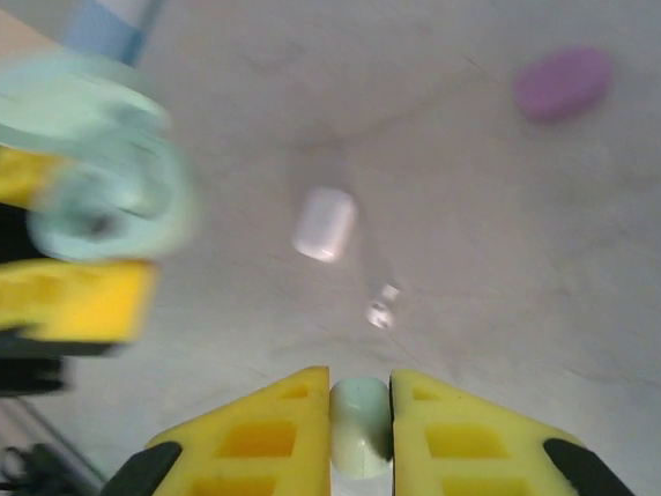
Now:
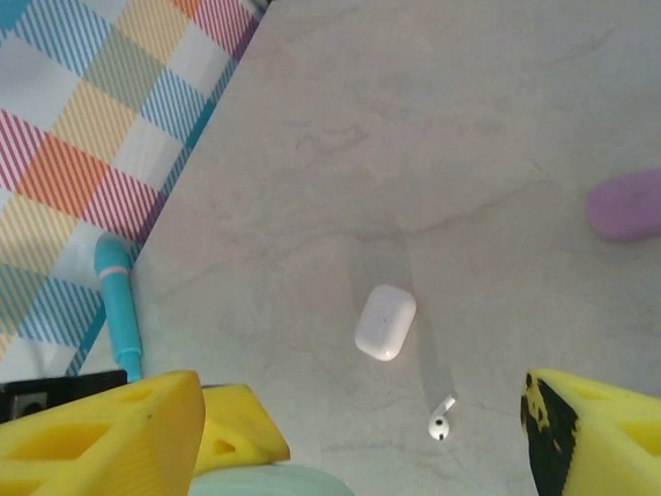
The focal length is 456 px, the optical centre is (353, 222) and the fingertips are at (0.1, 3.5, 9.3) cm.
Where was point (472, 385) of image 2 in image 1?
[410, 273]
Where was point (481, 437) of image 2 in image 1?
[420, 321]
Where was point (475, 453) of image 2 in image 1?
[416, 336]
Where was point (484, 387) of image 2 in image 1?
[422, 273]
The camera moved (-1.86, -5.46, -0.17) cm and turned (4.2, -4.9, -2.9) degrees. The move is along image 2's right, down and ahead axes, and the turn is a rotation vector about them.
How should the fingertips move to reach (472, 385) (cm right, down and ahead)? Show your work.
Match in image 1: (410, 273)
Lens distortion: small
Without the rotation = (410, 273) rotated by (-4.2, 4.9, 2.9) degrees = (447, 312)
Parallax in y = 312 − 385 = -73 px
Pixels from centre = 312 − 222 = 90 px
Depth = (focal length × move down − pixels from centre × move ahead) ÷ parallax = (456 × (-5.46) − 90 × (-0.17)) ÷ (-73) = (-2489.76 − (-15.3)) ÷ (-73) = -2474.46 ÷ (-73) = 33.9 cm
Right of the camera = (x − centre x) × depth ÷ focal length = (472 − 353) × 33.9 ÷ 456 = 8.8 cm
Down from the camera = (y − centre y) × depth ÷ focal length = (385 − 222) × 33.9 ÷ 456 = 12.1 cm
Offset = (right, down, depth) − fingertips = (8.8, 12.1, 33.9) − (0.1, 3.5, 9.3) = (8.7, 8.6, 24.6) cm
Would the fingertips close on that exact spot? no
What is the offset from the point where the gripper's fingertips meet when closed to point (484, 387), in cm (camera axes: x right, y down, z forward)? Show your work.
Match in image 1: (422, 273)
Lens distortion: small
Without the rotation = (422, 273) rotated by (-4.2, 4.9, 2.9) degrees = (460, 313)
Parallax in y = 313 − 387 = -74 px
Pixels from centre = 313 − 222 = 91 px
Depth = (focal length × move down − pixels from centre × move ahead) ÷ parallax = (456 × (-5.46) − 91 × (-0.17)) ÷ (-74) = (-2489.76 − (-15.47)) ÷ (-74) = -2474.29 ÷ (-74) = 33.4 cm
Right of the camera ≈ 9.7 cm
Down from the camera ≈ 12.2 cm
Offset = (right, down, depth) − fingertips = (9.7, 12.2, 33.4) − (0.1, 3.5, 9.3) = (9.6, 8.7, 24.1) cm
Would the fingertips close on that exact spot? no
